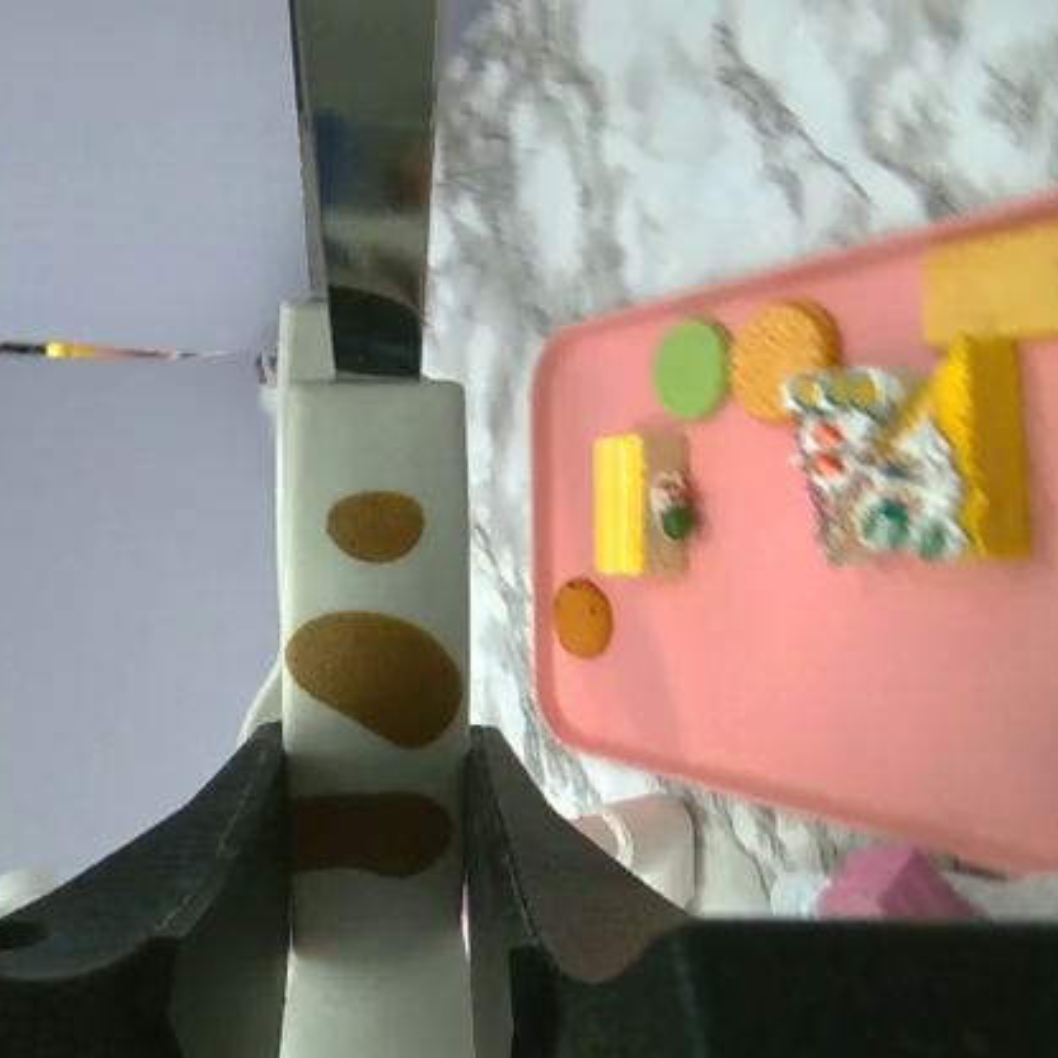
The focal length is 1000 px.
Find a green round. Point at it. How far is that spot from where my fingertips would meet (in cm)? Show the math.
Where the fingertips would meet: at (382, 749), depth ≈ 14.9 cm
Green round: at (693, 354), depth ≈ 44.3 cm
Forward = object depth - fingertip depth = 44.3 - 14.9 = 29.4 cm
Right of the fingertips ≈ 12.5 cm
Down from the fingertips ≈ -13.8 cm
Distance = sqrt(forward^2 + right^2 + down^2) = sqrt(29.4^2 + 12.5^2 + (-13.8)^2) = 34.8 cm
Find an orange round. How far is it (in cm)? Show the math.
Location: (581, 598)
Edge pixels: (583, 578), (583, 657)
Span in the image = 657 - 578 = 79 px
Physical span ≈ 4.1 cm
Depth = focal length * physical span / span in the image = 1000 * 4.1 / 79 = 51.9 cm
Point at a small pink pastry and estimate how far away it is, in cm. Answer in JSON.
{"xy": [886, 883], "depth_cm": 33.3}
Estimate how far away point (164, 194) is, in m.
0.702
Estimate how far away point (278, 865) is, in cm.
12.2
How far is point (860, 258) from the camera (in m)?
0.371
